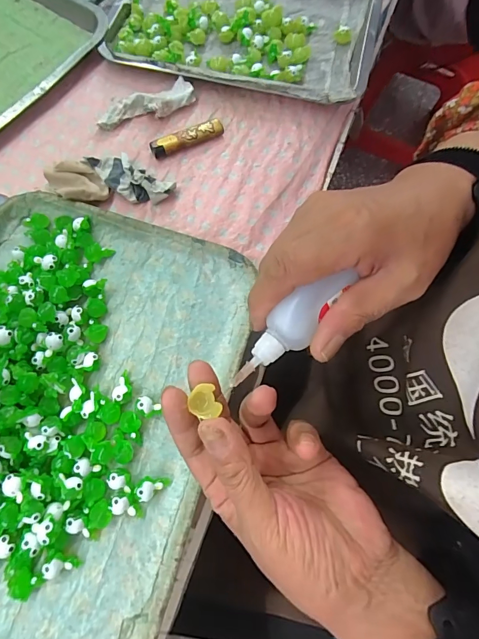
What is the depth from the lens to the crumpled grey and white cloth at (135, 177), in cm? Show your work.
Edge pixels: (84, 157), (161, 201)
Actual span across the view ≈ 9.0 cm
Span in the image = √((161 − 84)² + (201 − 157)²) = 89 px
Focal length ≈ 370 px
Distance from the camera = focal length × actual span / span in the image = 370 × 9.0 / 89 = 37.4 cm
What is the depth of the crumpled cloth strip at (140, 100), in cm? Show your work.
Edge pixels: (97, 125), (194, 88)
Actual span across the view ≈ 11.4 cm
Span in the image = √((194 − 97)² + (125 − 88)²) = 104 px
Distance from the camera = focal length × actual span / span in the image = 370 × 11.4 / 104 = 40.6 cm
